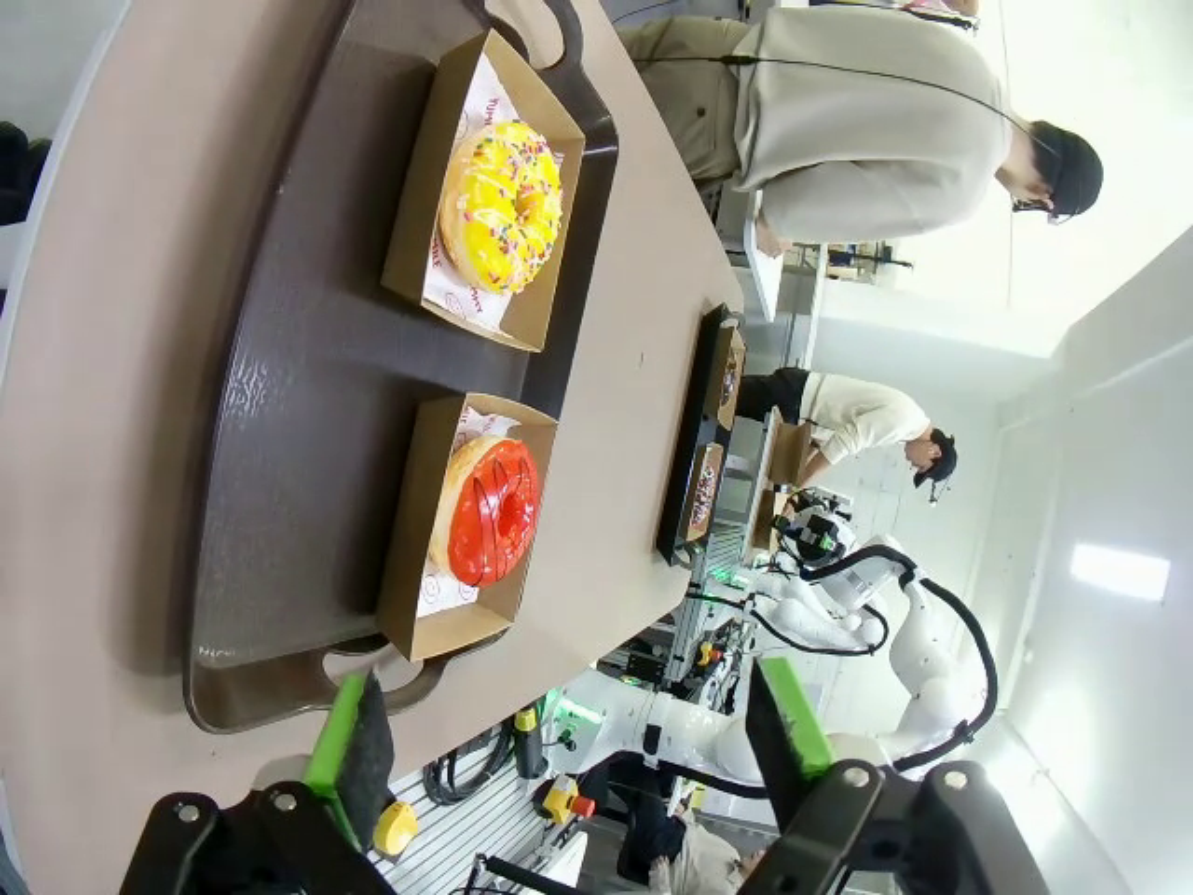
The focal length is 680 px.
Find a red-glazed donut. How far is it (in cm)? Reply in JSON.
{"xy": [487, 517], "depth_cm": 39.4}
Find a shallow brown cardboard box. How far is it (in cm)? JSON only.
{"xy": [524, 325], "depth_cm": 40.7}
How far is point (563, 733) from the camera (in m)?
1.11
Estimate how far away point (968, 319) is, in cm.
373.6
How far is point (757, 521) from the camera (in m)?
2.63
